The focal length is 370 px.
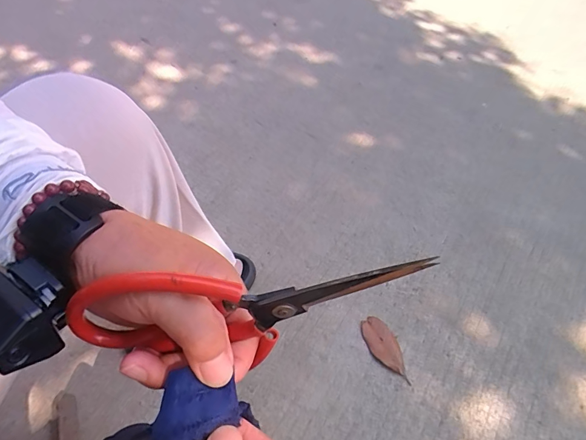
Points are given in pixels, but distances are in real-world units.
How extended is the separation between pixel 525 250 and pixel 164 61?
118.7 centimetres

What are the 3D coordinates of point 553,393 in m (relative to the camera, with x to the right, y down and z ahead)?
(0.491, 0.327, 0.706)

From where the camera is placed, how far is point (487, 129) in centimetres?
114.1

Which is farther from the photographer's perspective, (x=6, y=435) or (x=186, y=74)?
(x=186, y=74)

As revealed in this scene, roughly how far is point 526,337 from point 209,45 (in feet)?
4.129

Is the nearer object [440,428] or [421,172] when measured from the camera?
[440,428]

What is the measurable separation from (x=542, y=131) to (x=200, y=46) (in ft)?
3.817

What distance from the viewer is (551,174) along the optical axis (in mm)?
1076

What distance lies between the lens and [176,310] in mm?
179

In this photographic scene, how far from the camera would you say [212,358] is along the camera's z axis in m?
0.185

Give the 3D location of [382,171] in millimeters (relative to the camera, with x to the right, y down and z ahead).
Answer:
(241, -132, 1010)

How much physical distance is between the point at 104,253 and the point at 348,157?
2.950ft

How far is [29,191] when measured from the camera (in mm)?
209

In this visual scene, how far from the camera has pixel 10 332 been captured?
0.595ft

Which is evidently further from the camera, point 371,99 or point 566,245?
point 371,99

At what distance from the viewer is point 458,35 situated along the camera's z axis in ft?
4.913

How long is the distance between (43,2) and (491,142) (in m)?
1.680

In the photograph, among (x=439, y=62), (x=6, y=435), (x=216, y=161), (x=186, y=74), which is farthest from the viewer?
(x=439, y=62)

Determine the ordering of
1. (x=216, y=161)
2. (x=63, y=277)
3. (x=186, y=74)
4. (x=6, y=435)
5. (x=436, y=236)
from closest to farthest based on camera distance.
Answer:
(x=63, y=277)
(x=6, y=435)
(x=436, y=236)
(x=216, y=161)
(x=186, y=74)

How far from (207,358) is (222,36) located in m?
1.365

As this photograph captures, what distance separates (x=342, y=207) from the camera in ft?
3.031

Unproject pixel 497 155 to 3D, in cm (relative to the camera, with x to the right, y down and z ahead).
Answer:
(57.6, -18.2, 105.4)

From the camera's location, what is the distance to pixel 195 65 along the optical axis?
3.974ft
